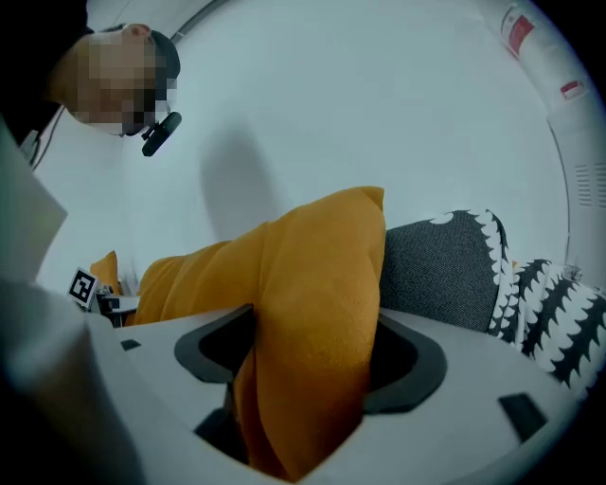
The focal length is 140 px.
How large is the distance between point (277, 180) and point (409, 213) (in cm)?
22.9

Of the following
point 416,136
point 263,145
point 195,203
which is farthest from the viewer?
point 195,203

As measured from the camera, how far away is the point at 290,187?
9.54 inches

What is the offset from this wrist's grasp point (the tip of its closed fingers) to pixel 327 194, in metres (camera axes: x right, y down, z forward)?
(0.043, -0.127, 0.119)

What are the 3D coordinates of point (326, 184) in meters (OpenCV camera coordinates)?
(0.034, -0.091, 0.224)

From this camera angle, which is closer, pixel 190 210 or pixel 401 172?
pixel 401 172

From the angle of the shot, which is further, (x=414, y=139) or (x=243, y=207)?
(x=243, y=207)

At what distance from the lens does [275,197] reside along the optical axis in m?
0.253

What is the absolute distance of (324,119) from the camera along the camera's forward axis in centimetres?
20.6

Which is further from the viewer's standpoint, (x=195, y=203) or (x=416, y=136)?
(x=195, y=203)

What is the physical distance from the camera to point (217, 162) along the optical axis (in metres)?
0.285

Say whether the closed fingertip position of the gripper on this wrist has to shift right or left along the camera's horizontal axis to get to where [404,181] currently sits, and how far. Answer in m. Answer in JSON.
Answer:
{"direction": "right", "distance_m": 0.162}

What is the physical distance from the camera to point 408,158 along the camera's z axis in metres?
0.178

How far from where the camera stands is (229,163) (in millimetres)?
275

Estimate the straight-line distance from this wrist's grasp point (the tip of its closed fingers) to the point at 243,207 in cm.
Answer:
24.0

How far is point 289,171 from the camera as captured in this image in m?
0.239

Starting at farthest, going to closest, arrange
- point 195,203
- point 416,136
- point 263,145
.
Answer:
1. point 195,203
2. point 263,145
3. point 416,136

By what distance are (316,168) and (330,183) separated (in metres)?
0.036

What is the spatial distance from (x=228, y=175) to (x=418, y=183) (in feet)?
1.192

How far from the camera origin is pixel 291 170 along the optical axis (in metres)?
0.238

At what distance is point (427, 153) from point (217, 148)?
1.426 feet

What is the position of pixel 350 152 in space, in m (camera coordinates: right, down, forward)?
(0.074, -0.142, 0.204)

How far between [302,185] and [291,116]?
0.473 feet

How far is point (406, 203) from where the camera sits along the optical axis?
19.1 cm

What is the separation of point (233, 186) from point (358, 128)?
26.6 centimetres

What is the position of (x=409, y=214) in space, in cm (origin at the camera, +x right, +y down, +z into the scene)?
(16.2, -3.9, 19.1)
